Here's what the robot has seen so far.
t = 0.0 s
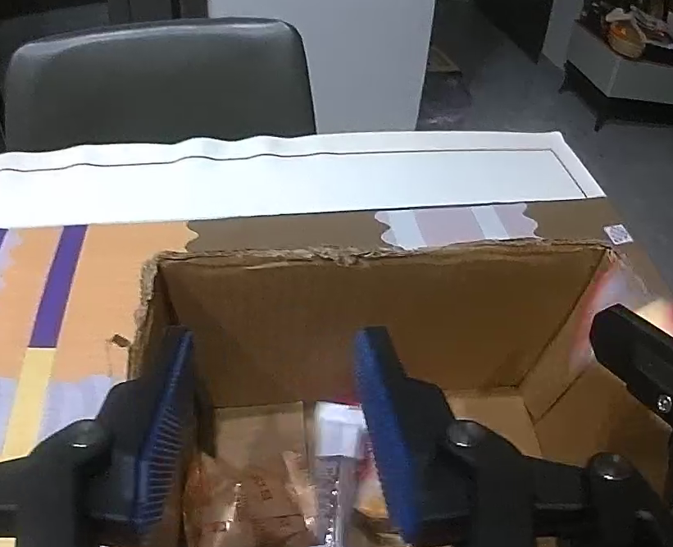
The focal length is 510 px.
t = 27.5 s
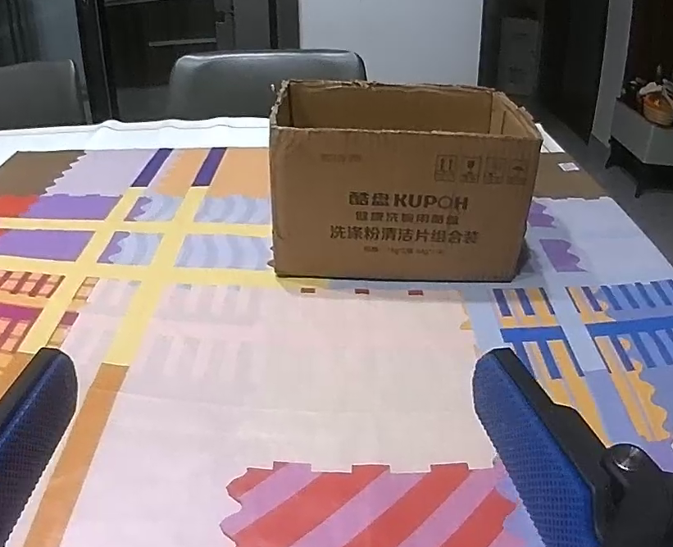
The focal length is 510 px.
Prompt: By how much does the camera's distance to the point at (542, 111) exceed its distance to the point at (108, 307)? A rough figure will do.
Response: 281 centimeters

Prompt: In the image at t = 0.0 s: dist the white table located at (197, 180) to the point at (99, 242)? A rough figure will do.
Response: 12 centimeters

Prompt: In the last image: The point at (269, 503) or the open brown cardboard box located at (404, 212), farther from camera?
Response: the open brown cardboard box located at (404, 212)

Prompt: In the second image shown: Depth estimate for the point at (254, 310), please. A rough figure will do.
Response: 44 centimeters

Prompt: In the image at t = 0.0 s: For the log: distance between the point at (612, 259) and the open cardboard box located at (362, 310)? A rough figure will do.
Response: 13 centimeters

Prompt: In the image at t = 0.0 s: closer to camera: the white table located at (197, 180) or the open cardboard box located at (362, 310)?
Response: the open cardboard box

